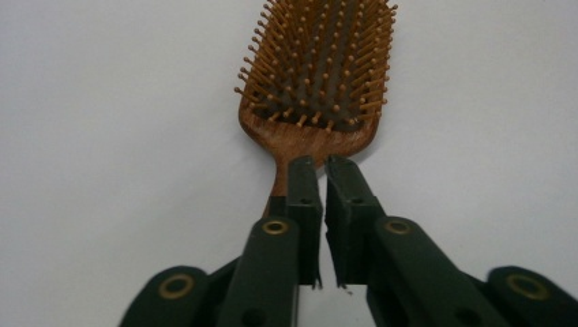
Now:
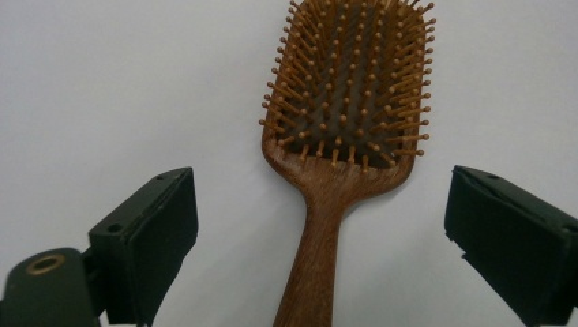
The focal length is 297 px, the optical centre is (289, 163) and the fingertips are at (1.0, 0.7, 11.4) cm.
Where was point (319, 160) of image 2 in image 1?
[289, 125]
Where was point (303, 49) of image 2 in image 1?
[274, 26]
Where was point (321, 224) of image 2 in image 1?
[289, 180]
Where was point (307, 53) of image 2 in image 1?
[277, 29]
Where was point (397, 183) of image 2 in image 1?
[360, 146]
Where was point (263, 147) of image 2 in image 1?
[240, 116]
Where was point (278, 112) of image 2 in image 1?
[254, 85]
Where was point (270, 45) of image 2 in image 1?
[249, 26]
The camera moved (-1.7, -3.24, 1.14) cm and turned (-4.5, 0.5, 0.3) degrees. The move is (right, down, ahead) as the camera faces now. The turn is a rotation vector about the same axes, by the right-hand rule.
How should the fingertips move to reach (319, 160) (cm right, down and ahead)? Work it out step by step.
Match in image 1: (289, 125)
Lens distortion: small
With the camera's turn undone = (289, 125) rotated by (4.5, -0.5, -0.3) degrees = (286, 101)
Parallax in y = 101 − 160 = -59 px
Pixels from centre = 101 − 163 = -62 px
Depth = (focal length × move down − pixels from centre × move ahead) / parallax = (297 × (-3.24) − (-62) × 1.14) / (-59) = (-962.28 − (-70.68)) / (-59) = -891.6 / (-59) = 15.1 cm
Right of the camera = (x − centre x) × depth / focal length = (319 − 289) × 15.1 / 297 = 1.5 cm
Down from the camera = (y − centre y) × depth / focal length = (160 − 163) × 15.1 / 297 = -0.2 cm
From the fingertips = (right, down, depth) − fingertips = (1.5, -0.2, 15.1) − (1.0, 0.7, 11.4) = (0.5, -0.9, 3.7) cm
Would the fingertips close on that exact spot? no
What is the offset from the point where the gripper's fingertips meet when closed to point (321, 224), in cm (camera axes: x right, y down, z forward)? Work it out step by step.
Match in image 1: (289, 180)
Lens distortion: small
With the camera's turn undone = (289, 180) rotated by (4.5, -0.5, -0.3) degrees = (286, 157)
Parallax in y = 157 − 224 = -67 px
Pixels from centre = 157 − 163 = -6 px
Depth = (focal length × move down − pixels from centre × move ahead) / parallax = (297 × (-3.24) − (-6) × 1.14) / (-67) = (-962.28 − (-6.84)) / (-67) = -955.44 / (-67) = 14.3 cm
Right of the camera = (x − centre x) × depth / focal length = (321 − 289) × 14.3 / 297 = 1.5 cm
Down from the camera = (y − centre y) × depth / focal length = (224 − 163) × 14.3 / 297 = 2.9 cm
From the fingertips = (right, down, depth) − fingertips = (1.5, 2.9, 14.3) − (1.0, 0.7, 11.4) = (0.5, 2.2, 2.9) cm
Would the fingertips close on that exact spot? no
